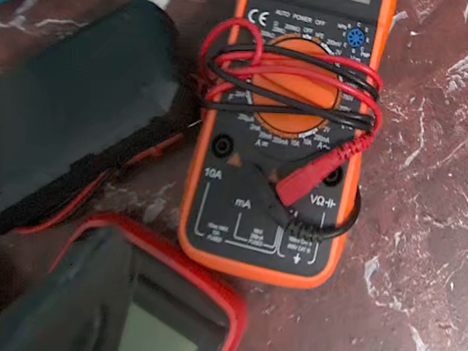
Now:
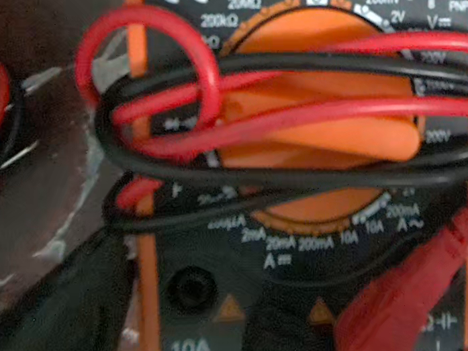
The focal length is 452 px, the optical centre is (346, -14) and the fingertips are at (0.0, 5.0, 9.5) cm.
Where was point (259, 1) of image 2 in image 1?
[284, 31]
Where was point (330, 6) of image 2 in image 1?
[311, 40]
